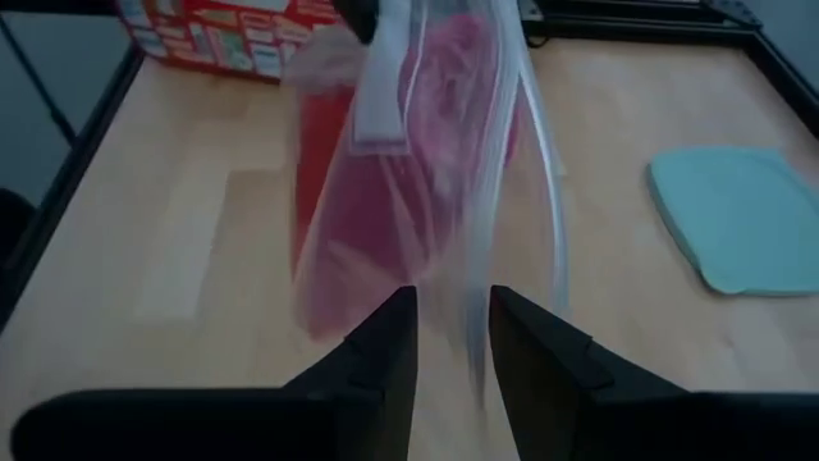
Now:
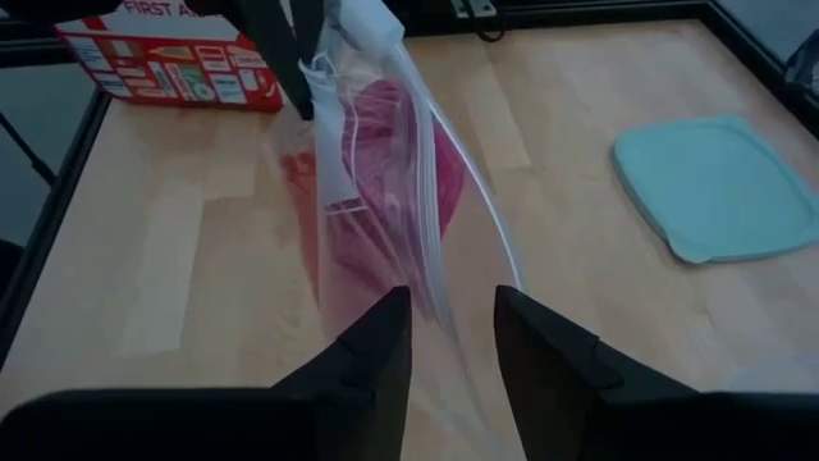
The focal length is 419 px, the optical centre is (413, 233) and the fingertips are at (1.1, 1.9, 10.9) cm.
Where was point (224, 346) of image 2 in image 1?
[238, 327]
